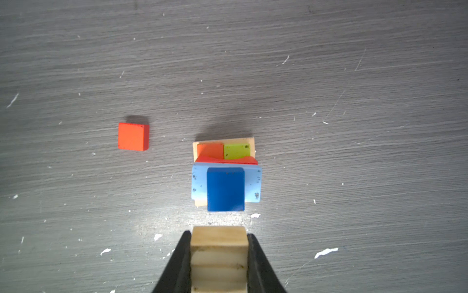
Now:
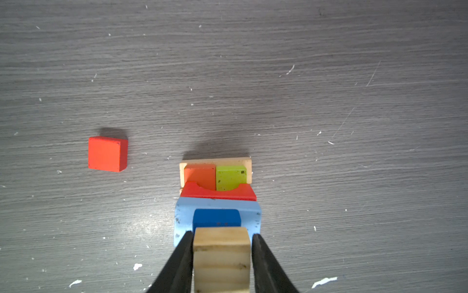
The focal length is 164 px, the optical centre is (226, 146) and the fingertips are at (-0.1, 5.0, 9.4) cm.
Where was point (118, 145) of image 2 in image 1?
[142, 128]
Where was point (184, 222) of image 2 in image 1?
[199, 178]
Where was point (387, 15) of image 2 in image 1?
[370, 8]
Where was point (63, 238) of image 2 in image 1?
[96, 211]
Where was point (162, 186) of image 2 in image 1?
[178, 165]
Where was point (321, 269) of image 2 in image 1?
[323, 240]
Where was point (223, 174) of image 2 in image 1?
[229, 149]
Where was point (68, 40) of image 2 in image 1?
[101, 45]
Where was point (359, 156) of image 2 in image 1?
[352, 133]
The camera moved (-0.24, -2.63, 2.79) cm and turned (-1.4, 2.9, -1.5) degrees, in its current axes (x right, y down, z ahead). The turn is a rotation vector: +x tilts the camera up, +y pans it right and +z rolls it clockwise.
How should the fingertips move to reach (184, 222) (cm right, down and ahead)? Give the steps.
Same point in image 1: (199, 178)
Lens distortion: small
Without the rotation = (199, 178) rotated by (1.4, -2.9, 1.5) degrees = (190, 173)
Disparity in y = 173 - 222 = -49 px
Pixels from centre = 173 - 146 = 27 px
Depth = (focal length · move down - pixels from centre · move ahead) / disparity = (164 · (-2.63) - 27 · 2.79) / (-49) = (-431.32 - 75.33) / (-49) = -506.65 / (-49) = 10.3 cm
Right of the camera ≈ -2.6 cm
Down from the camera ≈ 4.5 cm
From the fingertips = (right, down, depth) - fingertips = (-2.6, 4.5, 10.3) - (-0.1, 5.0, 9.4) = (-2.5, -0.5, 0.9) cm
Between the fingers? maybe
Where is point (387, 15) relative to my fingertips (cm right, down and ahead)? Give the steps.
Same point in image 1: (370, 8)
Lens distortion: small
Without the rotation = (370, 8) rotated by (1.4, -2.9, 1.5) degrees = (362, 11)
Disparity in x = 362 - 387 = -25 px
Pixels from centre = 362 - 226 = 136 px
Depth = (focal length · move right - pixels from centre · move ahead) / disparity = (164 · (-0.24) - 136 · 2.79) / (-25) = (-39.36 - 379.44) / (-25) = -418.8 / (-25) = 16.8 cm
Right of the camera ≈ 16.6 cm
Down from the camera ≈ -12.6 cm
From the fingertips = (right, down, depth) - fingertips = (16.6, -12.6, 16.8) - (-0.1, 5.0, 9.4) = (16.7, -17.6, 7.4) cm
Between the fingers? no
